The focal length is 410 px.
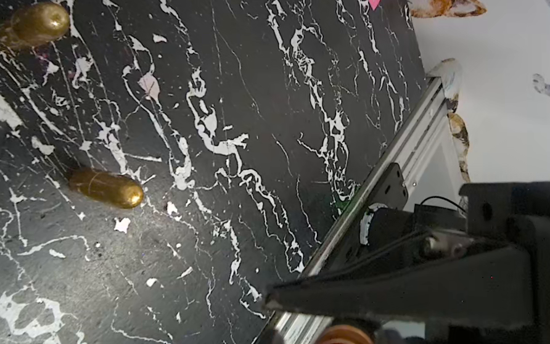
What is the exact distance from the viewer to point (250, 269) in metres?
0.420

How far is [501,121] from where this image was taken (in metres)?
0.657

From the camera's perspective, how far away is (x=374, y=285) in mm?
129

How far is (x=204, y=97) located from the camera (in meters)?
0.364

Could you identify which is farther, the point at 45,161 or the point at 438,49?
the point at 438,49

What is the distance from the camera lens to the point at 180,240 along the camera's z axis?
1.197 feet

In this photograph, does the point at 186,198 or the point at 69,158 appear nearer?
the point at 69,158

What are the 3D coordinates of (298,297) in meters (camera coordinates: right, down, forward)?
(0.009, 0.037, 0.138)

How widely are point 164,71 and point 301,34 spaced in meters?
0.163

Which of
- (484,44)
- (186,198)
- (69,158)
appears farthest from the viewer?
(484,44)

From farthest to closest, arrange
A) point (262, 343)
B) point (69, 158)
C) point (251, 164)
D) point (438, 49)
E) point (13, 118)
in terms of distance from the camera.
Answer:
1. point (438, 49)
2. point (251, 164)
3. point (69, 158)
4. point (13, 118)
5. point (262, 343)

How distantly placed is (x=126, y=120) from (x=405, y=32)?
43.6cm

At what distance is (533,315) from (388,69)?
1.606 feet

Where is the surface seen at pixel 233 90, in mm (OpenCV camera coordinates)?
(-35, -71, 383)

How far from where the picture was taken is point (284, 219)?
447 millimetres

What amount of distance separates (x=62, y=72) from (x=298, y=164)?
23.8 cm

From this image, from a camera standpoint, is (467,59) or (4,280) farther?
(467,59)

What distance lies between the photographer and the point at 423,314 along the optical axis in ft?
0.400

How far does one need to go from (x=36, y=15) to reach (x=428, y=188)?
59.9cm

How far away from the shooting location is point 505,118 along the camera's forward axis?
64.8cm

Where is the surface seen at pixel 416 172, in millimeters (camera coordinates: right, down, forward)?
(227, -1, 637)

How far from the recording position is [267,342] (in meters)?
0.093

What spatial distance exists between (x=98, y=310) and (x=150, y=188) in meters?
0.084
